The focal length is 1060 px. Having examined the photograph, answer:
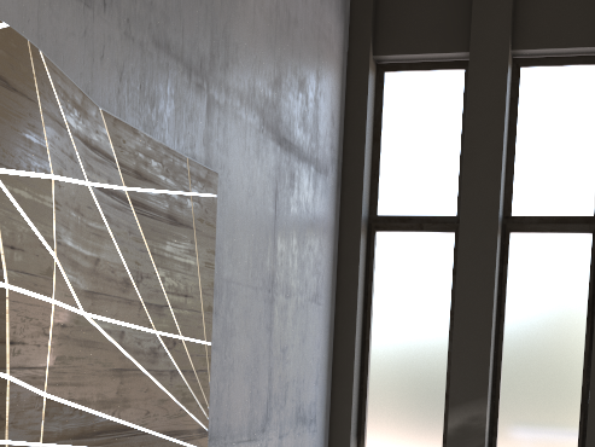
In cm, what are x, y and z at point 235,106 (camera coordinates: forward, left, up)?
(632, 35, 64)

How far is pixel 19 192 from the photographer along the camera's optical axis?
3470 mm

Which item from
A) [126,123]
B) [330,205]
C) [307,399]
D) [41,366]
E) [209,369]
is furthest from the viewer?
[330,205]

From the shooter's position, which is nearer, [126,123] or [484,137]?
[126,123]

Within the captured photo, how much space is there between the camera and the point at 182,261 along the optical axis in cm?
547

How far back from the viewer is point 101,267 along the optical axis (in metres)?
4.47

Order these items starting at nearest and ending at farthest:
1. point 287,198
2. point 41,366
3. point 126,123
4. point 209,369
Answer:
point 41,366 → point 126,123 → point 209,369 → point 287,198

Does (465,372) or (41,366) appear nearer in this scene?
(41,366)

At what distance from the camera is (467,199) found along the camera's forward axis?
27.4 feet

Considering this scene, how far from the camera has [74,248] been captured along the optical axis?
4092 mm

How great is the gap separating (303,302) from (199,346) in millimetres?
2064

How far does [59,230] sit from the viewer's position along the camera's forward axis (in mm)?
3849

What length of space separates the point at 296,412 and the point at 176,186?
2.64 m

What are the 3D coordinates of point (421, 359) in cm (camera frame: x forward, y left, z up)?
(859, -101, -109)

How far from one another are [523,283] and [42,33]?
513cm

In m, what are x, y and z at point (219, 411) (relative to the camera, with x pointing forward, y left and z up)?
(6.02, 0.45, -1.06)

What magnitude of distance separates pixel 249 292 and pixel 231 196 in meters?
0.64

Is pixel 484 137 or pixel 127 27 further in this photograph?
pixel 484 137

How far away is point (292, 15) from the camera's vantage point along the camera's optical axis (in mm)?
7371

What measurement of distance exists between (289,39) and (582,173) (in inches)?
104

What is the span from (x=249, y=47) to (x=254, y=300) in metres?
1.47

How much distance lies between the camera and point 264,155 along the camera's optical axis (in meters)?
6.82

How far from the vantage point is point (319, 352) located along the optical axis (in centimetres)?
808
